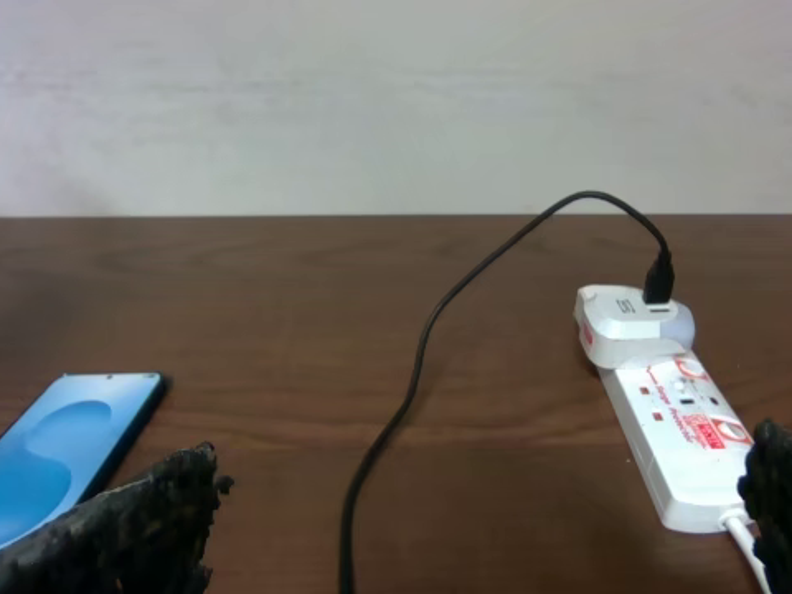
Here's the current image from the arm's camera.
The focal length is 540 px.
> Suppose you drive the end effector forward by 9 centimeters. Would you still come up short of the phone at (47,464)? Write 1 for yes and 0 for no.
1
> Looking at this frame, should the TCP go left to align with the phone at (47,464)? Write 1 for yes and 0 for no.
1
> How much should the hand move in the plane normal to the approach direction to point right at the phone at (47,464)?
left: 23.0 centimeters; down: 13.5 centimeters
